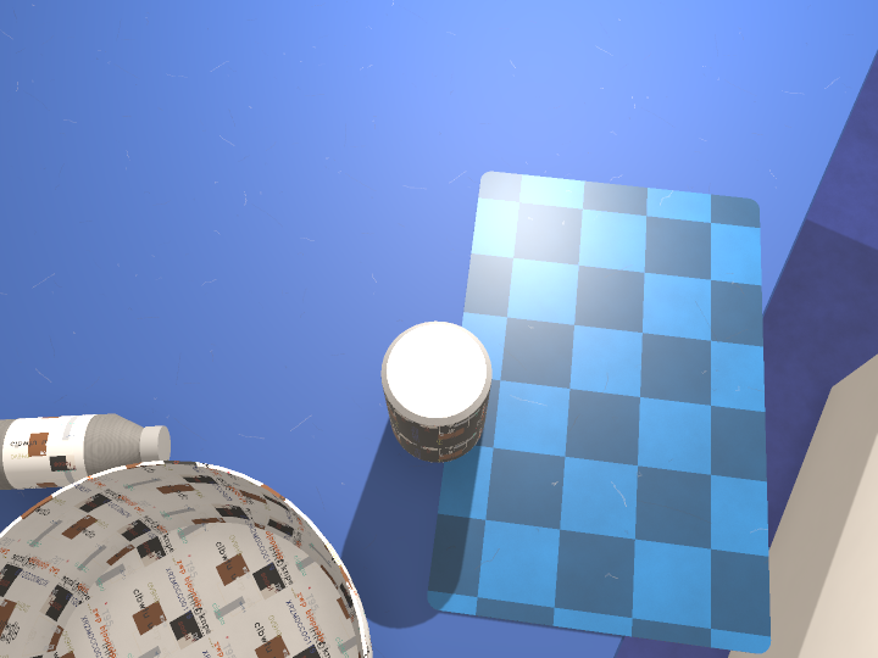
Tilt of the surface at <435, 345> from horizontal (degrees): 0 deg
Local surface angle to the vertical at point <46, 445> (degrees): 85 deg
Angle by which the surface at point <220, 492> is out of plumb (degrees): 7 deg
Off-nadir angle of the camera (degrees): 23 deg
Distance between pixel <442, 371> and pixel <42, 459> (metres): 0.30 m
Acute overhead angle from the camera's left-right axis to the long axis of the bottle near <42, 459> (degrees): 3 deg
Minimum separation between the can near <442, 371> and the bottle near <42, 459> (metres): 0.17 m
